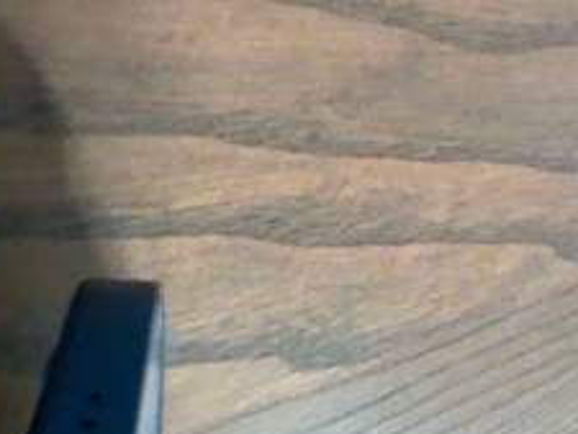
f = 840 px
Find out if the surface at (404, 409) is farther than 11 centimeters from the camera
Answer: yes
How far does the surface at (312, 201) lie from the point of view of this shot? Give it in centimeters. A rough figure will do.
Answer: About 12 centimeters from the camera.
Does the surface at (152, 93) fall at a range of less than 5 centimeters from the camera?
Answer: no
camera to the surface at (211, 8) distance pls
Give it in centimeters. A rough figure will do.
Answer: Its depth is about 10 centimeters.
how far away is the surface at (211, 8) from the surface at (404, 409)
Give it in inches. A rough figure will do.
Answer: Roughly 4 inches in a straight line.
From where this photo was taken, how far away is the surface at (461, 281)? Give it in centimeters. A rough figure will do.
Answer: I'd estimate 16 centimeters.
